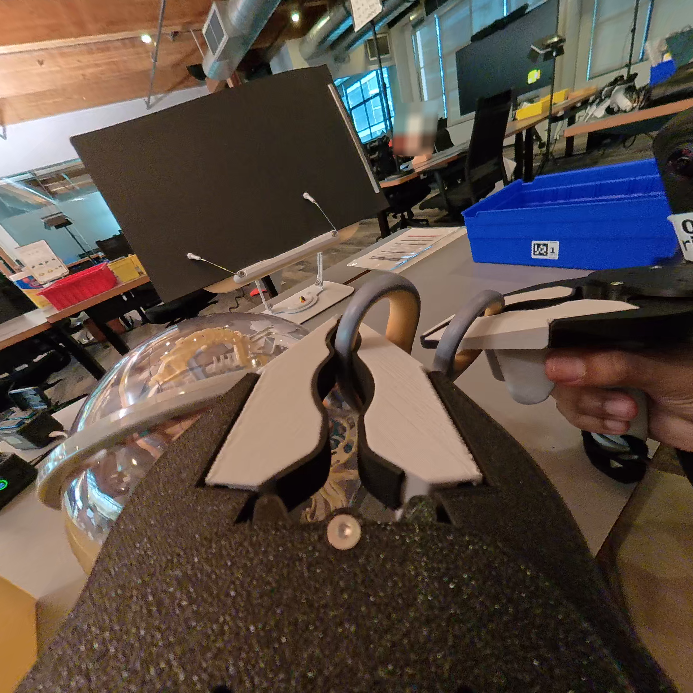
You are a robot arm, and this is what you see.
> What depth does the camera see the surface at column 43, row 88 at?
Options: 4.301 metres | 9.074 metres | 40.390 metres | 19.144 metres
4.301 metres
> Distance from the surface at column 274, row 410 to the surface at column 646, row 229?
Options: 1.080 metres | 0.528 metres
0.528 metres
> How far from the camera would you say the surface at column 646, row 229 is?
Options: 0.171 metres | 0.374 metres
0.374 metres
